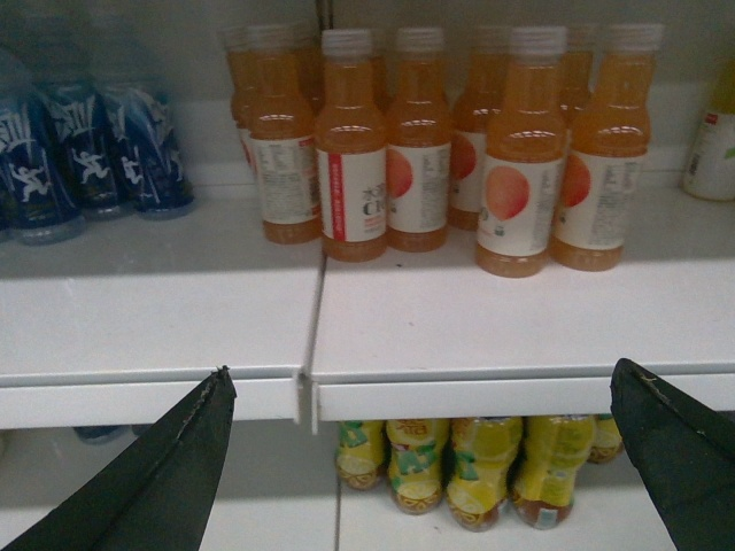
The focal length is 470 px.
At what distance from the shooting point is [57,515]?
0.205 ft

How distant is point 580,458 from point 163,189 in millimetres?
525

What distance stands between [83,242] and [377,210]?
0.327m

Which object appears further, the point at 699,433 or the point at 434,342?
the point at 434,342

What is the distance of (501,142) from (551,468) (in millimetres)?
318

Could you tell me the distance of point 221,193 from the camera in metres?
0.586

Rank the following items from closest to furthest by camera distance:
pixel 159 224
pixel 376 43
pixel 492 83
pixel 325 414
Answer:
pixel 325 414
pixel 376 43
pixel 492 83
pixel 159 224

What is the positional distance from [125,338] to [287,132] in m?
0.219

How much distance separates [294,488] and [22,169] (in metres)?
0.453

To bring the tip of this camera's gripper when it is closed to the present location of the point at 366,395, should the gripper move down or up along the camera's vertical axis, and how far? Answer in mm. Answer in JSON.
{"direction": "down", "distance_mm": 52}

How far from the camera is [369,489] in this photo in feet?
1.790

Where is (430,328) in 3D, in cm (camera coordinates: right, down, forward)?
(3.9, 3.3, 35.3)

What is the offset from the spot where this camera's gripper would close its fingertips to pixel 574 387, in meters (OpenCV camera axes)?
(0.126, 0.047, 0.217)

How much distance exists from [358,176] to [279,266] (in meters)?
0.116

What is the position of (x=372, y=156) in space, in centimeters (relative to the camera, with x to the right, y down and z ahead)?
(-0.5, -11.1, 39.1)

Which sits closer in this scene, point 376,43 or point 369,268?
point 376,43

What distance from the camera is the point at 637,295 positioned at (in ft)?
1.270

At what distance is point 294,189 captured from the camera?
0.438m

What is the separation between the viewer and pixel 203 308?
38.1 cm

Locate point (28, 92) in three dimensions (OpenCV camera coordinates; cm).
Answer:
(-33.2, -18.4, 43.2)

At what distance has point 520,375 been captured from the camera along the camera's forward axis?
31.7cm

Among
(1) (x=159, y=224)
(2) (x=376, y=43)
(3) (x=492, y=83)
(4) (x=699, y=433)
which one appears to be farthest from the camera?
(1) (x=159, y=224)

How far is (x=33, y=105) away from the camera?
437mm

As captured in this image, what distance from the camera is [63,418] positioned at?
31.5 cm

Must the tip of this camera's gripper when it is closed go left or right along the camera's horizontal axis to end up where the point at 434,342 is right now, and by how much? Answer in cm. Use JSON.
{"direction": "right", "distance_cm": 3.2}

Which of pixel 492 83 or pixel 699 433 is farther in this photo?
pixel 492 83

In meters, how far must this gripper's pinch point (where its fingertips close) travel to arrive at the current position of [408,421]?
0.363
